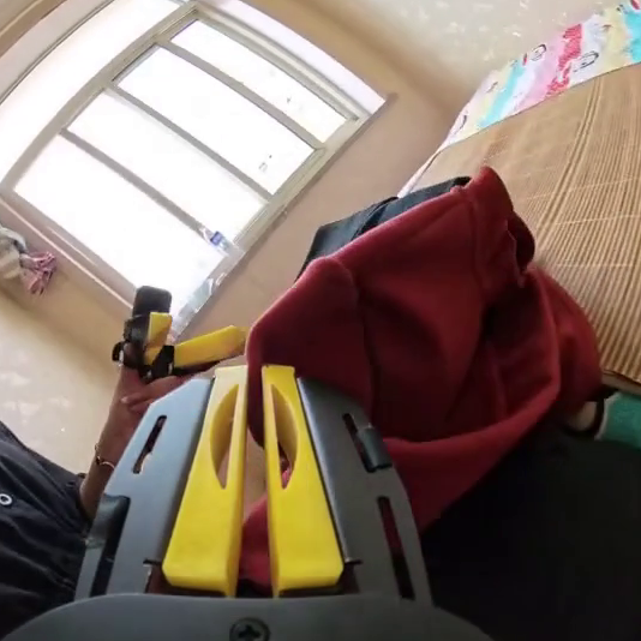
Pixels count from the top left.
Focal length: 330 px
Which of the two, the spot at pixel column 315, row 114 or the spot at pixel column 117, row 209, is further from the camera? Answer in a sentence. That's the spot at pixel column 315, row 114.
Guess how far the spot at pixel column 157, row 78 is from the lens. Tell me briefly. Looks like 1.86m.
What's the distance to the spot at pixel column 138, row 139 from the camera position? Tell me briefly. Depth: 1.84m.
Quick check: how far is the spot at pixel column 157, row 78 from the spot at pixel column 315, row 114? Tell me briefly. Roughly 1.11m.
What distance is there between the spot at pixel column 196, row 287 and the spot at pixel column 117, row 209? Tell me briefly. roughly 0.74m
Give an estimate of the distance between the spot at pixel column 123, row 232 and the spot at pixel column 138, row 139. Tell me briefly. 0.65m or so.
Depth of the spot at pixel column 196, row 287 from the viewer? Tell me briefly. About 1.91m from the camera.
